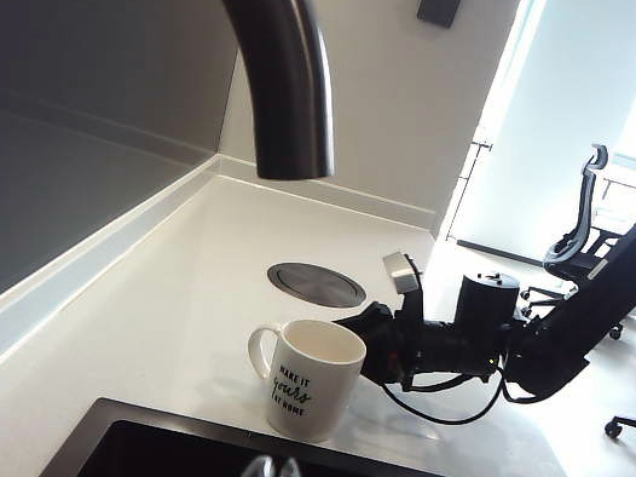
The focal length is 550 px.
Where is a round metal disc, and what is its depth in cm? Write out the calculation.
Location: (312, 283)
Edge pixels: (269, 271), (364, 298)
Size in the image = sqrt((364 - 269)^2 + (298 - 271)^2) = 99 px
Actual size ≈ 16.3 cm
Distance from the camera = focal length * actual size / size in the image = 550 * 16.3 / 99 = 90.6 cm
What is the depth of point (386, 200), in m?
1.419
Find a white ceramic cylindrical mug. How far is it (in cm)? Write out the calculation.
Location: (312, 371)
Edge pixels: (279, 430), (315, 321)
Size in the image = sqrt((315 - 279)^2 + (430 - 321)^2) = 115 px
Actual size ≈ 11.3 cm
Distance from the camera = focal length * actual size / size in the image = 550 * 11.3 / 115 = 54.0 cm
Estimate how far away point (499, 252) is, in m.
4.407
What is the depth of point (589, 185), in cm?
316.4
